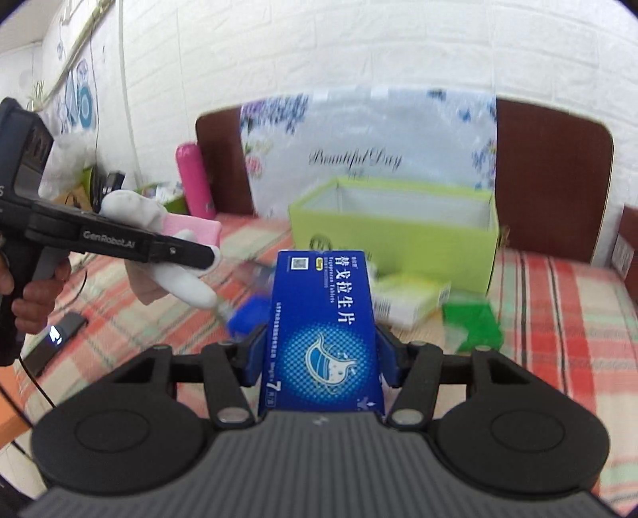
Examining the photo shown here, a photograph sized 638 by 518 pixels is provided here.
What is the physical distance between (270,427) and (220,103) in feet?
2.286

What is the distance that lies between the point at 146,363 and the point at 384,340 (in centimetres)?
8.8

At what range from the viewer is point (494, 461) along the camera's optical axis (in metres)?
0.038

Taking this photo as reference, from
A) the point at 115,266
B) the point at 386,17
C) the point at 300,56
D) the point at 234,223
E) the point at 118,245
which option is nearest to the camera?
the point at 118,245

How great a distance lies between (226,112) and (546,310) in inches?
26.99

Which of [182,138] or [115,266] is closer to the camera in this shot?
[115,266]

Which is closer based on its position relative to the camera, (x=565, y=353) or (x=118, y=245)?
(x=118, y=245)

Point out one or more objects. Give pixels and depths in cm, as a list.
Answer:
- blue medicine box (323, 318): 13.0 cm
- white sock (179, 283): 17.6 cm
- open lime-green box (398, 238): 34.6 cm
- plaid cloth (558, 318): 27.0 cm

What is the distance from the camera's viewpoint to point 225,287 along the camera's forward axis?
0.411 meters

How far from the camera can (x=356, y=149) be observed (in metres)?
0.479

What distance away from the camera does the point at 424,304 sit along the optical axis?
259 mm

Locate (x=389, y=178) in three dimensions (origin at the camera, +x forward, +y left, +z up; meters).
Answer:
(0.476, -0.117, 0.136)

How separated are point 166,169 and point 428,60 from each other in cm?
75.9

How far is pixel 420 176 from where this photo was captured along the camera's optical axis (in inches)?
17.68

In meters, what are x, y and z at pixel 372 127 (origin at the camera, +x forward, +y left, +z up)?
(0.448, -0.085, 0.218)

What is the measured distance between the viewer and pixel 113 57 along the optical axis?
2.211 ft

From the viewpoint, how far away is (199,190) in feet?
2.104

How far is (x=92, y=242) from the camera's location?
0.121m
